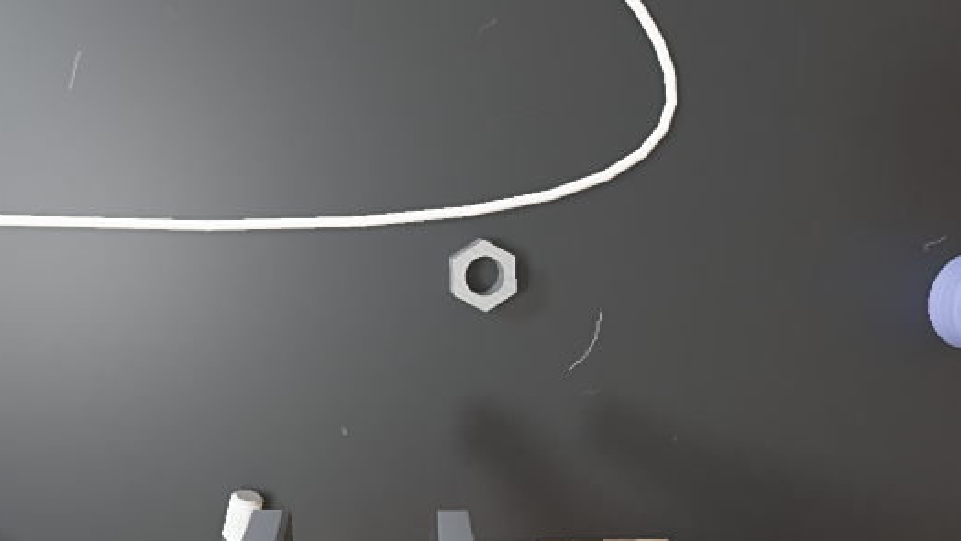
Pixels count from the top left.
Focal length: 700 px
how much do we shift the wrist sideways to center the fingers on the nut located at (499,287)
Tell me briefly.
Roughly 0.037 meters to the right.

I'm aiming for the surface at (294,490): left or right from here? Tell me briefly.
My answer: left.

Across and up/down, how far is the surface at (941,143) from where the TCP is pointing? Answer in a sentence.
That's 0.184 meters to the right and 0.052 meters up.

What's the remaining forward stroke to the nut located at (499,287)? Tell me briefly.
About 0.092 meters along the axis.

vertical gripper-frame offset to the nut located at (499,287)? Tell me briefly.
0.015 meters up relative to the gripper axis.

How far ahead along the tool axis is the surface at (294,490) from the TCP? Tell me briefly.
About 0.074 meters.

